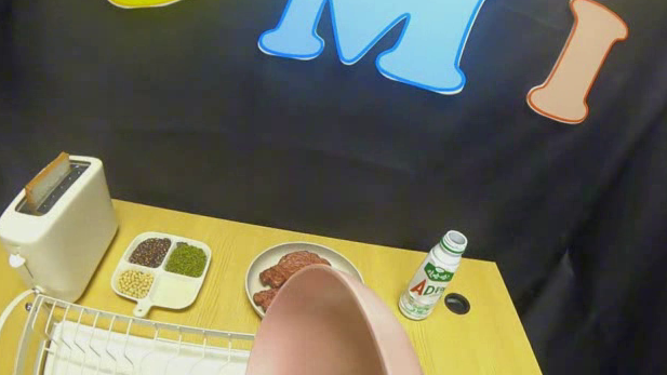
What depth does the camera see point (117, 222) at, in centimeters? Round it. 61 centimeters.
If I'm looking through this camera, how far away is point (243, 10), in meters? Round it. 0.50 meters.
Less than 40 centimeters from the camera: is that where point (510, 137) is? No.
